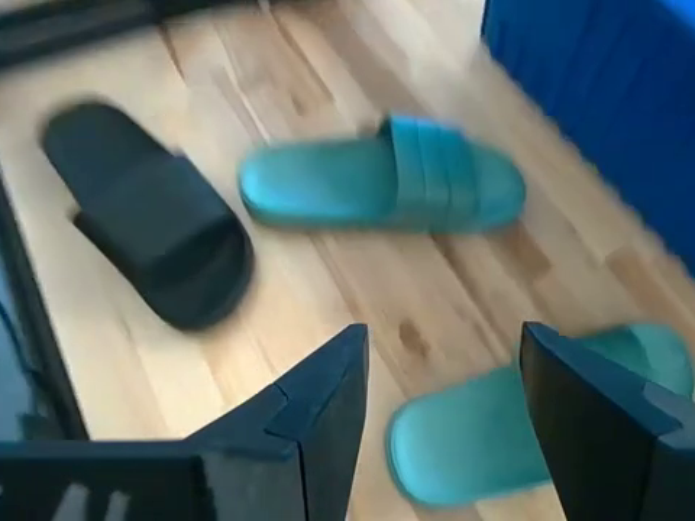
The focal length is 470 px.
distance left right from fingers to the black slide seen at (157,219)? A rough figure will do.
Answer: 207 millimeters to the left
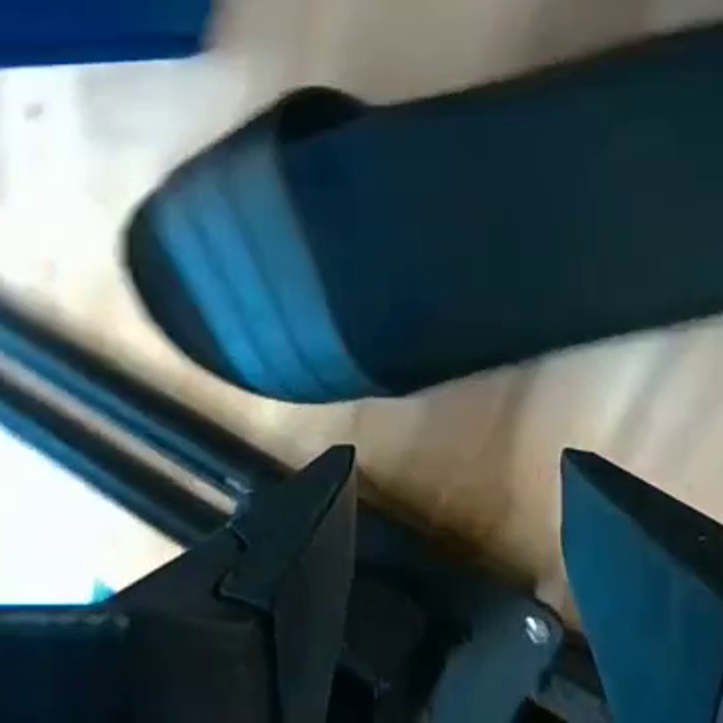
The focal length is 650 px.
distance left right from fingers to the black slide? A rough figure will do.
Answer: 18 millimeters to the left
